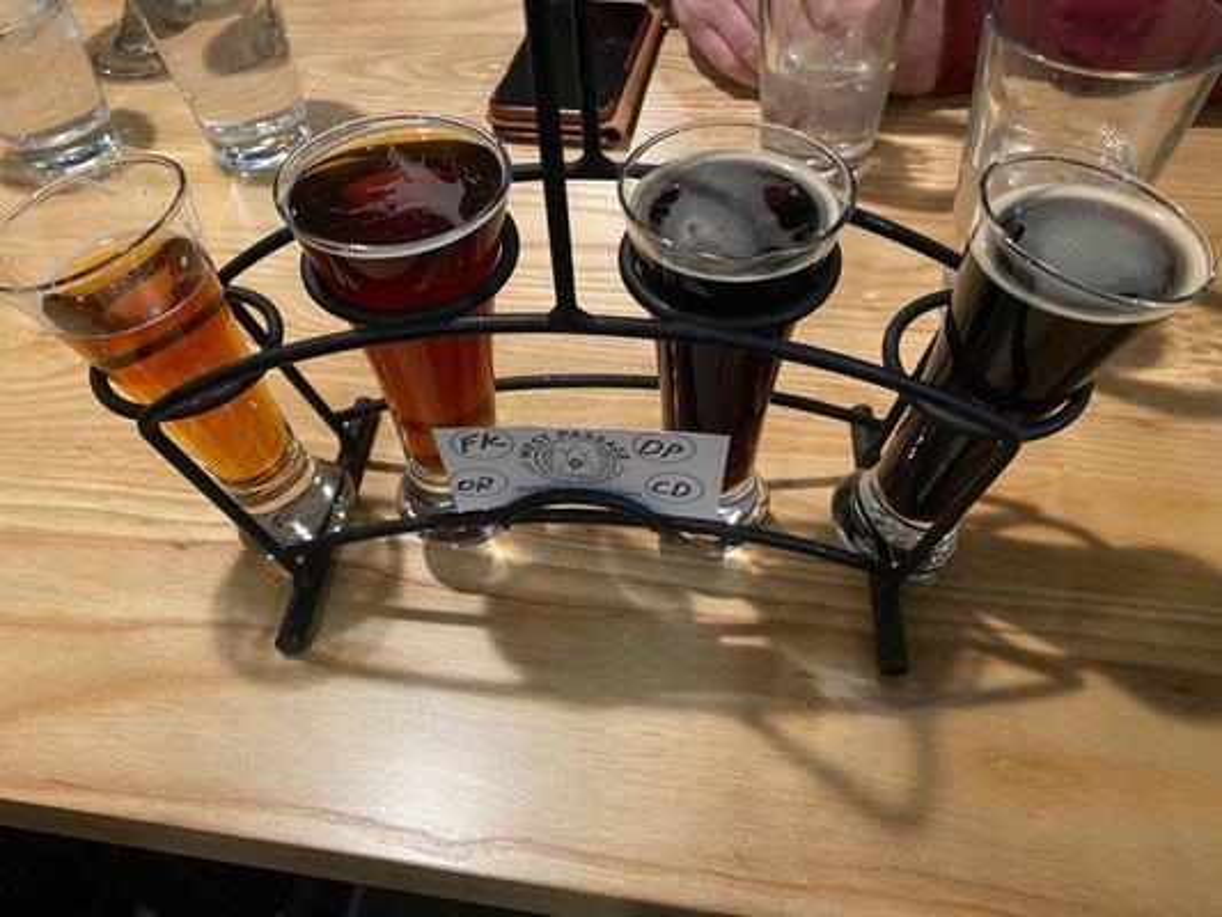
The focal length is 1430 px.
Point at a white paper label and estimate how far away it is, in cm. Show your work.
Location: (585, 466)
Edge pixels: (441, 457), (723, 471)
Span in the image = √((723 − 441)² + (471 − 457)²) = 282 px
True span ≈ 8.9 cm
Depth = focal length × true span / span in the image = 1430 × 8.9 / 282 = 45.1 cm
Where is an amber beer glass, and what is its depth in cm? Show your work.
Location: (409, 260)
Edge pixels: (381, 118), (459, 539)
Span in the image = √((459 − 381)² + (539 − 118)²) = 428 px
True span ≈ 12.7 cm
Depth = focal length × true span / span in the image = 1430 × 12.7 / 428 = 42.4 cm
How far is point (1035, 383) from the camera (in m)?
0.405
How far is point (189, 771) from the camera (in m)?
0.452
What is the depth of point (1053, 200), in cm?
41.5
